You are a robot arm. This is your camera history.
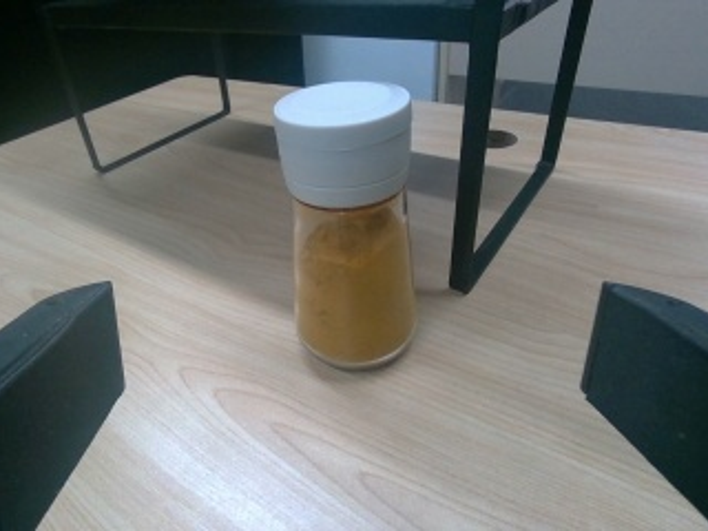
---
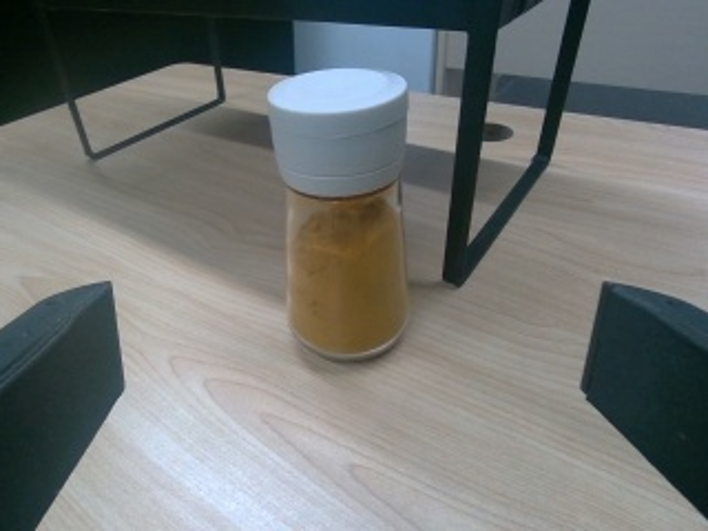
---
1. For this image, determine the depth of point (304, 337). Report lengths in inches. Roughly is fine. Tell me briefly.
The depth is 11 inches.
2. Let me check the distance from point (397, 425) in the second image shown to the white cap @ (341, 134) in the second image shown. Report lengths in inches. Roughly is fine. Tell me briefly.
Roughly 6 inches in a straight line.
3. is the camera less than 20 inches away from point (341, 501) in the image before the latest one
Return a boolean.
true
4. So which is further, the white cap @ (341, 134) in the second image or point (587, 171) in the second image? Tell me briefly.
Probably point (587, 171) in the second image.
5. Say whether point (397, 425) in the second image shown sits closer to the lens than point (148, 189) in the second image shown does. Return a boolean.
true
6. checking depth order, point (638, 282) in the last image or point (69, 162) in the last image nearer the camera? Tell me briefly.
It's point (638, 282) in the last image.
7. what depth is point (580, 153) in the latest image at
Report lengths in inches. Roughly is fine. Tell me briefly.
It's 20 inches away.
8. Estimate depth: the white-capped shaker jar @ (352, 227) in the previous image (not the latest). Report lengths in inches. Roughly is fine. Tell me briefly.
That's 9 inches.
